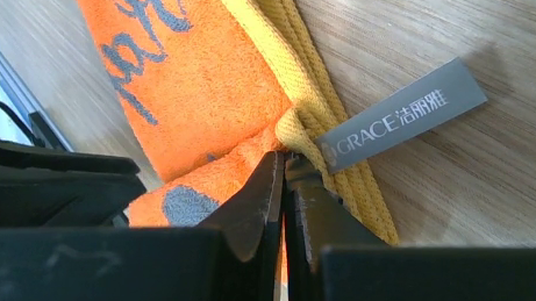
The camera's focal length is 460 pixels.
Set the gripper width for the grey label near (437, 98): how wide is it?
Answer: 12mm
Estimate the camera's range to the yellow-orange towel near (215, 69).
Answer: 168mm
